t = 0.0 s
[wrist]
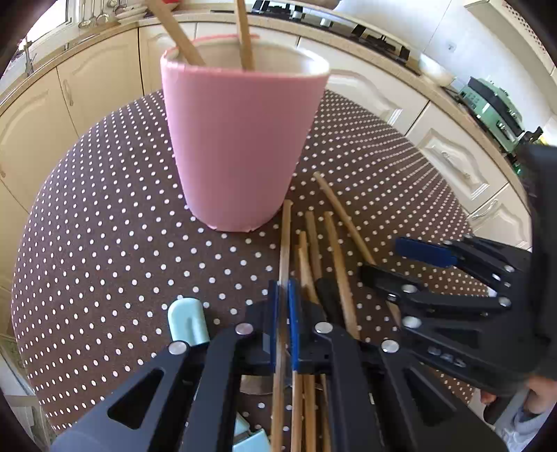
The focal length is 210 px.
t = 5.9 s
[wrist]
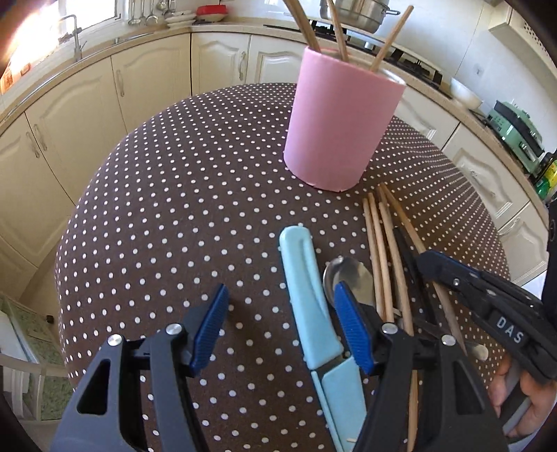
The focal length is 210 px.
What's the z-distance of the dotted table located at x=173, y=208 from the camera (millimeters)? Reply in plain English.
I'd say 145 mm.
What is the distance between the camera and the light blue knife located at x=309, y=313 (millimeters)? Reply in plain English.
I'd estimate 116 mm.
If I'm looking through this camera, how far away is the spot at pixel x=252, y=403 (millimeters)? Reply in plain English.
Estimated at 88 mm.
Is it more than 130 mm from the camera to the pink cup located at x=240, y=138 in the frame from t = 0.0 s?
no
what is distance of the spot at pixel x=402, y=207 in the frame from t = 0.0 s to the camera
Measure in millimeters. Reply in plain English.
199 mm or so.
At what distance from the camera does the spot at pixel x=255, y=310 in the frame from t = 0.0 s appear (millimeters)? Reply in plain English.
I'd estimate 95 mm.
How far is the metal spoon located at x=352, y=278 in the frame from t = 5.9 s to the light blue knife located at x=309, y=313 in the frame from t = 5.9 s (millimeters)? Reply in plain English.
roughly 40 mm
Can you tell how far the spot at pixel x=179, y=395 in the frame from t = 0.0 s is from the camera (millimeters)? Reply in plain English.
Approximately 49 mm.
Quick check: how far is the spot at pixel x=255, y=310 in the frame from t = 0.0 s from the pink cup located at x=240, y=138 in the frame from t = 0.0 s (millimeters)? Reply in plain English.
Estimated: 76 mm.
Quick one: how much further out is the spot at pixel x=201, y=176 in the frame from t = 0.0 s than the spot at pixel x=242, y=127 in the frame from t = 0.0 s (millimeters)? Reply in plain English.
It's 27 mm farther away.
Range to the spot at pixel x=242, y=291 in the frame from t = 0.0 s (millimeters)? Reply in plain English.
The camera is 127 mm from the spot at pixel x=242, y=291 in the frame from t = 0.0 s.
